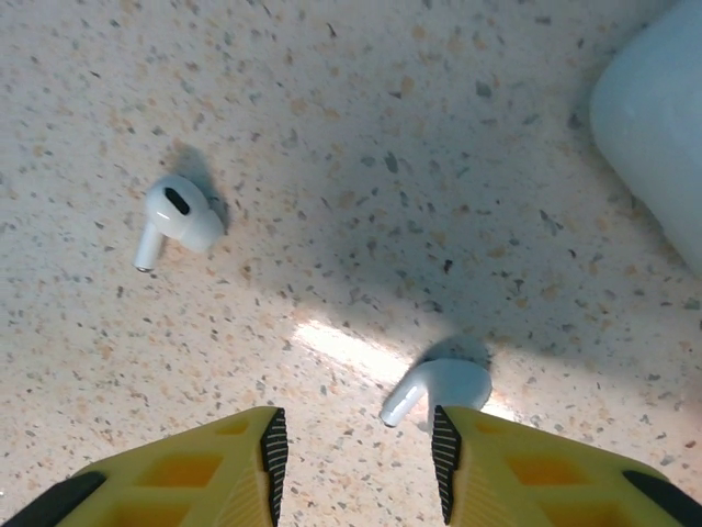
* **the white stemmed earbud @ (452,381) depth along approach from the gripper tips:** 20 mm
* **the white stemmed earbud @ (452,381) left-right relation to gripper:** right
